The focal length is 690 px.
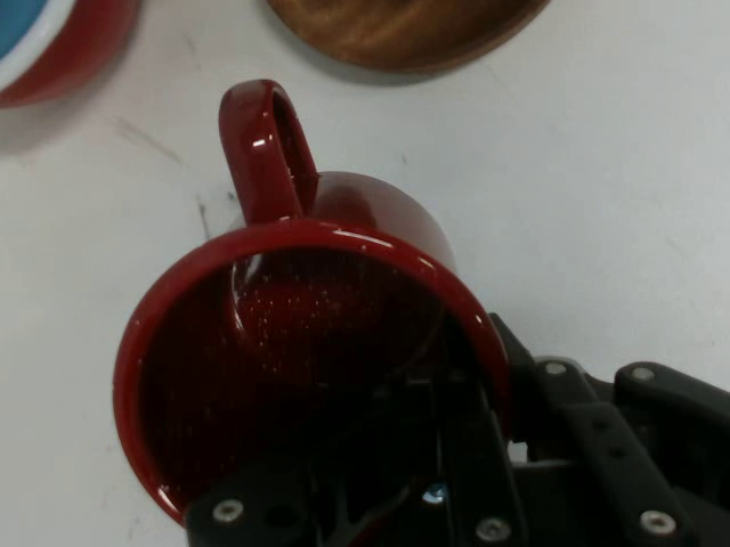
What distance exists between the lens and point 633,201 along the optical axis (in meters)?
0.259

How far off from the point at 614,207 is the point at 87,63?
0.218 metres

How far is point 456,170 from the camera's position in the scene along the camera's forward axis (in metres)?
0.276

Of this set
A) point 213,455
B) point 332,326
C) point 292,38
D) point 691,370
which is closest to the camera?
point 213,455

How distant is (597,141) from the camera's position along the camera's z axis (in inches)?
10.36

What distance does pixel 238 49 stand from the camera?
30.3cm

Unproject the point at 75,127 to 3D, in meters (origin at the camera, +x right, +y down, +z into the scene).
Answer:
(-0.135, -0.068, 0.325)

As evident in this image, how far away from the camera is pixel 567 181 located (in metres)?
0.265

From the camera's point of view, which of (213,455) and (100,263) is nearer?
(213,455)

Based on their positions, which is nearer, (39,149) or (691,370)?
(691,370)

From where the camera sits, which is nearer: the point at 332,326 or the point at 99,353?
the point at 332,326

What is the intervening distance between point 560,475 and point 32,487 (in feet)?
0.961

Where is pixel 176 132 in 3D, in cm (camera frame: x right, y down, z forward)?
(-8.5, -6.3, 31.0)

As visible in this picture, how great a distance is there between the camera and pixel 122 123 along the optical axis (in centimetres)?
31.7

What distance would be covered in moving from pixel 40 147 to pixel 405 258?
0.829 feet

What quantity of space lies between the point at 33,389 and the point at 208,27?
187 millimetres

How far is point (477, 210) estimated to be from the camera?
0.898ft

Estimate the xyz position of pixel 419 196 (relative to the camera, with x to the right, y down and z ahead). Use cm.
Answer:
(2.2, -3.1, 28.0)

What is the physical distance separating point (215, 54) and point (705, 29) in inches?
7.79

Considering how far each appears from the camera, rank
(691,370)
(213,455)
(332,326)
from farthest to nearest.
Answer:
1. (691,370)
2. (332,326)
3. (213,455)

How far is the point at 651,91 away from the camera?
0.850 feet

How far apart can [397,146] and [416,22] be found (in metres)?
0.048

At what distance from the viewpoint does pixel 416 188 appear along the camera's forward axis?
0.280 m
